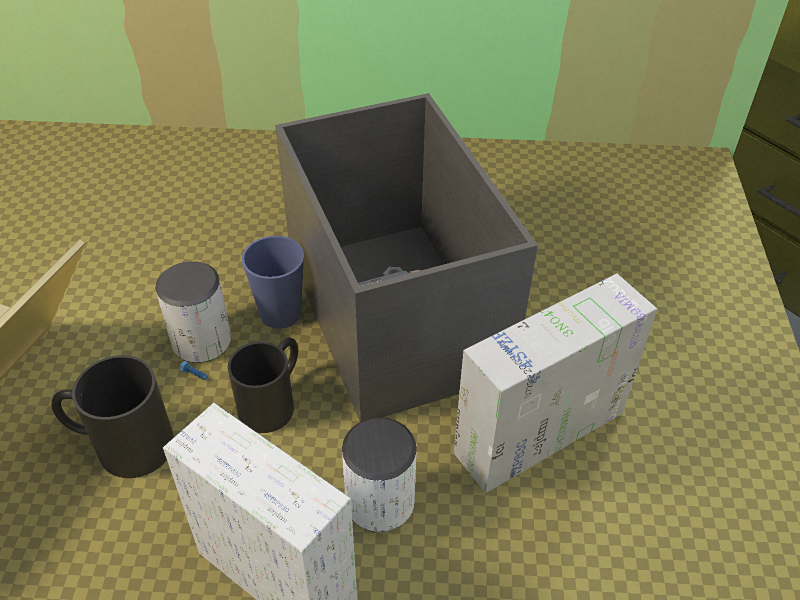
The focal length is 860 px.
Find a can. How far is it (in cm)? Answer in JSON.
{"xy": [194, 311], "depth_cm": 99.1}
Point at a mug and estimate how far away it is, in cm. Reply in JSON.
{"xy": [261, 369], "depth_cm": 100.5}
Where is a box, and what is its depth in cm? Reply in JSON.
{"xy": [549, 380], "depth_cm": 84.7}
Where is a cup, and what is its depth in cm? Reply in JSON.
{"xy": [277, 290], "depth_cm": 103.8}
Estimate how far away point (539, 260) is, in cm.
119.2
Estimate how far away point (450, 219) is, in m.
1.105
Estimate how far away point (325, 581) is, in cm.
75.3
